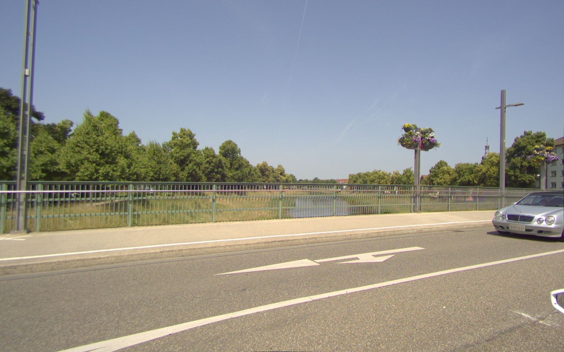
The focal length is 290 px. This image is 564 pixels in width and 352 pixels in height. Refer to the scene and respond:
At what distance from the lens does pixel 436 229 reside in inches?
380

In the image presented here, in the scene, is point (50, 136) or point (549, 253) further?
point (50, 136)

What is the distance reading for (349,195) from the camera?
12.3 metres

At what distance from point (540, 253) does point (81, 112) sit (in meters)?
31.2

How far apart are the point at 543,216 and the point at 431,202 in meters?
6.21

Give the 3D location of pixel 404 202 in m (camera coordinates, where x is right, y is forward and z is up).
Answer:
(5.81, 13.93, -1.11)

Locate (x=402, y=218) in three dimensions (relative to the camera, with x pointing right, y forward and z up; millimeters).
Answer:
(4471, 10903, -1474)

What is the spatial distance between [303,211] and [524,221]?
273 inches

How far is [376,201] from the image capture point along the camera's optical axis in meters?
13.0

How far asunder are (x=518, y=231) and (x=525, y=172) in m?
83.5

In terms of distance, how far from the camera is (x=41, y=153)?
30.2m

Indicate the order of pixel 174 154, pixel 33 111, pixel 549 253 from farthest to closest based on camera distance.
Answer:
pixel 174 154
pixel 33 111
pixel 549 253

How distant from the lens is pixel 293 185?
11.0 metres

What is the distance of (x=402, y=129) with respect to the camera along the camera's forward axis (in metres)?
13.8

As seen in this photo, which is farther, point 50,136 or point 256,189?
point 50,136

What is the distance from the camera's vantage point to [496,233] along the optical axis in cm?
881

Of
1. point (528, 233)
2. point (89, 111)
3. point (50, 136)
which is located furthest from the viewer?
point (50, 136)

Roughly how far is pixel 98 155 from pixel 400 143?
82.2 ft

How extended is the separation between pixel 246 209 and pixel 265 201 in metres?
0.75

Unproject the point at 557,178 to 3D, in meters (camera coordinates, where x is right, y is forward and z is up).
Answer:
(69.72, 73.83, -0.03)

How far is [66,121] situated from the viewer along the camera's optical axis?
36965 millimetres

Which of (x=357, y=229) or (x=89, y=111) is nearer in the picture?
(x=357, y=229)

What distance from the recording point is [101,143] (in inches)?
1001
